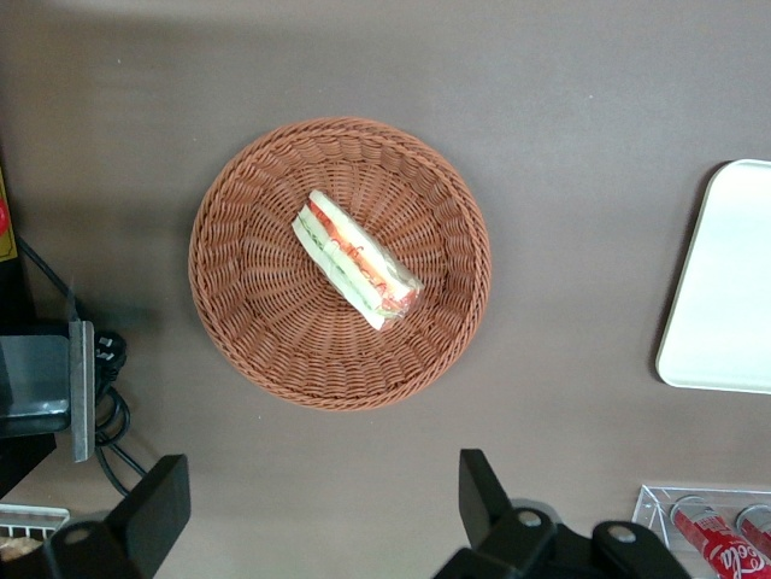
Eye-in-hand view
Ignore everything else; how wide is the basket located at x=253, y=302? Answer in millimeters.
Around 291 mm across.

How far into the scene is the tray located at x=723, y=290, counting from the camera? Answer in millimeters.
Looks like 533 mm.

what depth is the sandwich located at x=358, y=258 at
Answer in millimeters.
Depth: 407 mm.

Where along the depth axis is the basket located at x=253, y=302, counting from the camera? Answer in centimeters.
The basket located at x=253, y=302 sits about 50.5 cm away.

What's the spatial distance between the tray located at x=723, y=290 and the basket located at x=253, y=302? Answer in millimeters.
I get 531 mm.

